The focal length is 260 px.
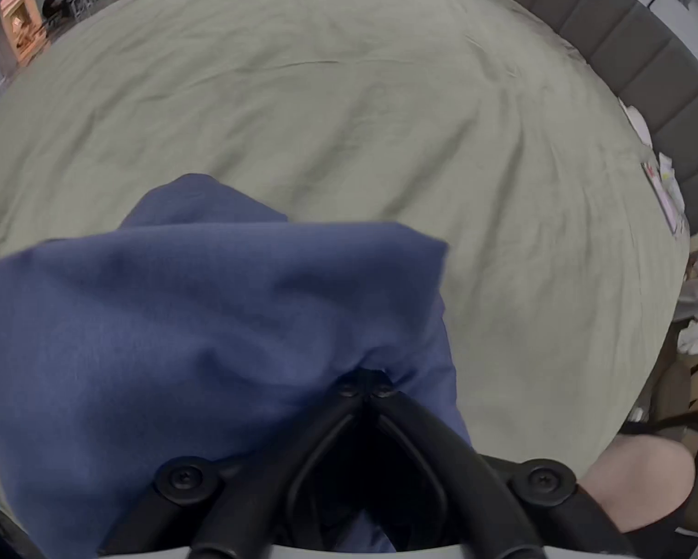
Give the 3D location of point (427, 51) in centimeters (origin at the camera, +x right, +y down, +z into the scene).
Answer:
(7.3, -21.9, 17.9)

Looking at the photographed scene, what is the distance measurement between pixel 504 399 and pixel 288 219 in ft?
0.466

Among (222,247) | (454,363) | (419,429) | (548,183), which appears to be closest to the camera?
(419,429)

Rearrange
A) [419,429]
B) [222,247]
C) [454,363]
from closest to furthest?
[419,429]
[222,247]
[454,363]

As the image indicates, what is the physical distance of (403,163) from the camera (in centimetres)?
13.5

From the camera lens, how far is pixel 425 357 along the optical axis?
10.9 cm

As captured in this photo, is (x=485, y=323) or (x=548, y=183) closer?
(x=485, y=323)

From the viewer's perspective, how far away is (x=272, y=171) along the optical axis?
12.2 cm

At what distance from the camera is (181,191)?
10.7 cm

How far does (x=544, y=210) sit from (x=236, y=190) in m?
0.198

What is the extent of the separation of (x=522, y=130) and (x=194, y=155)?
0.249m

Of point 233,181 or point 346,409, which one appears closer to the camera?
point 346,409

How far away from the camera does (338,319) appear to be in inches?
3.98

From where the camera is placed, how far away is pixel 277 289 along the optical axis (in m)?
0.095

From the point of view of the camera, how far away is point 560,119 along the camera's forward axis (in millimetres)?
196

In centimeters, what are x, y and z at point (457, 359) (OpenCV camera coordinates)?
(5.1, 3.9, 11.5)

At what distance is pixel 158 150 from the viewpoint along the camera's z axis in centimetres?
11.7

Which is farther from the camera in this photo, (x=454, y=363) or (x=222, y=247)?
(x=454, y=363)

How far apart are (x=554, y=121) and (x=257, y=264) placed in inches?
12.69

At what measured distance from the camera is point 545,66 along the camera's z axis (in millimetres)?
246

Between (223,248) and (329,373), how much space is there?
6.2 centimetres

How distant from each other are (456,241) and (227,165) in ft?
0.421

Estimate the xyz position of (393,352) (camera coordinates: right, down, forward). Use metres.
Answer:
(0.018, 0.030, 0.105)
